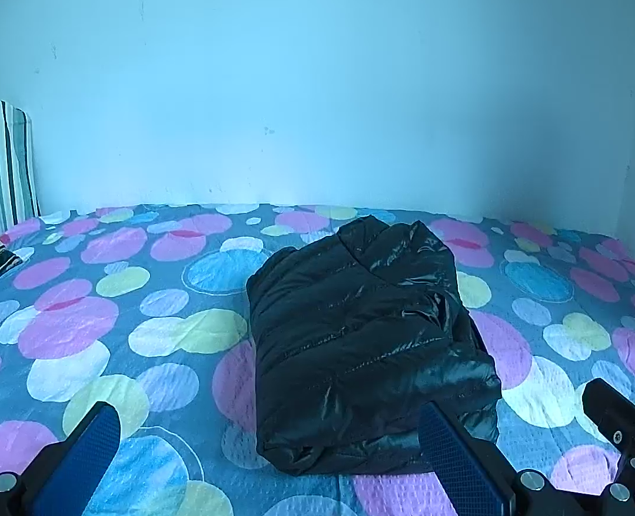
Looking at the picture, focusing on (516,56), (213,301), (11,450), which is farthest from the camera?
(516,56)

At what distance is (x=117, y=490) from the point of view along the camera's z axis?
219mm

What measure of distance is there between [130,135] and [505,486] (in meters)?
1.023

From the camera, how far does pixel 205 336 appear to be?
443 mm

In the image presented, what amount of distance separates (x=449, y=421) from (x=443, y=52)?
906 millimetres

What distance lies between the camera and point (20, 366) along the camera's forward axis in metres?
0.346

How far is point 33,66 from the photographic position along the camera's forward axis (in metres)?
0.730

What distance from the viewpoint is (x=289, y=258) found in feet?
1.434

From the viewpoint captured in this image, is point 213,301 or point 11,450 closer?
point 11,450

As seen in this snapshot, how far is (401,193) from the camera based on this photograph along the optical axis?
2.964 feet

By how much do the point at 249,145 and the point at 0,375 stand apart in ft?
2.396

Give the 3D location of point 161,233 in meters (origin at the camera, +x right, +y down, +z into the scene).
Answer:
(-0.334, -0.060, 0.740)

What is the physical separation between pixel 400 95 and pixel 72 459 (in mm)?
904

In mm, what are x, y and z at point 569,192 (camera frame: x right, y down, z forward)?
(743, -215, 871)

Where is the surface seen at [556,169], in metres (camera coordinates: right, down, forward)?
(0.679, -0.267, 0.850)

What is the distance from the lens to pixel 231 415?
12.88 inches

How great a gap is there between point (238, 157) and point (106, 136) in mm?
382

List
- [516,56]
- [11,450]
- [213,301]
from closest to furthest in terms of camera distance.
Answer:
[11,450] → [213,301] → [516,56]

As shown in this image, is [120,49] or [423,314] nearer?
[423,314]

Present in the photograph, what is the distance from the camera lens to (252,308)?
0.450 metres

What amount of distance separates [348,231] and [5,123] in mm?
1025

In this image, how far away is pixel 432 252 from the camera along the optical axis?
37.6 cm

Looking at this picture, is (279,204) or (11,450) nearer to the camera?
(11,450)
